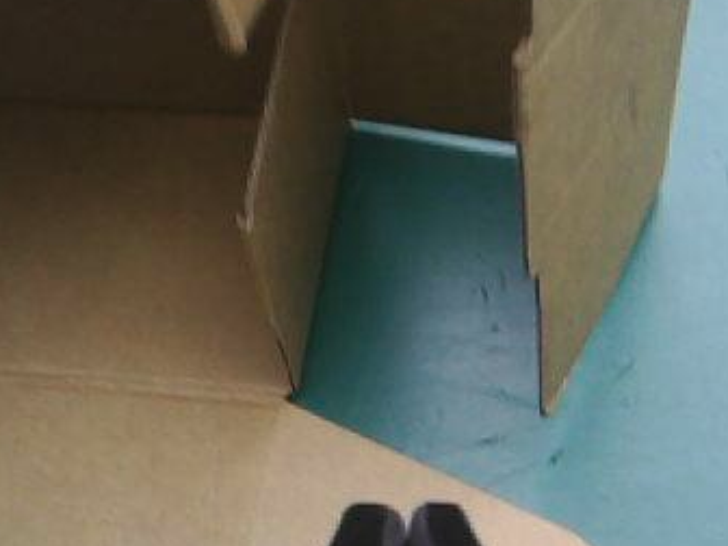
Operator: Distance of point [404, 542] from the lens? In inches, please. Roughly is fine.
Robot: About 4 inches.
Operator: How far does point [605, 187] lie from the point of view of this shot? In inches, please. Roughly is fine.
Robot: About 11 inches.
Operator: When you look at this picture and think about how far things are from the camera, which would you say is nearer, point [360, 81] or point [638, 40]?
Robot: Point [638, 40].
Operator: please estimate depth for point [152, 499]
In inches, please. Roughly is fine.
Robot: About 12 inches.
Operator: how far away is point [659, 538] from the camera in this shot
In inches, please. Roughly is fine.
Robot: About 11 inches.
Operator: What's the camera depth reading for point [46, 189]? In inches, please. Roughly is fine.
Robot: About 14 inches.
Operator: I'm wondering how far point [360, 81] is from point [659, 538]. In inches, please. Roughly is fine.
Robot: About 6 inches.
Operator: How long would a straight line from point [404, 542] to point [46, 189] be? In inches, please. Roughly is fine.
Robot: About 11 inches.
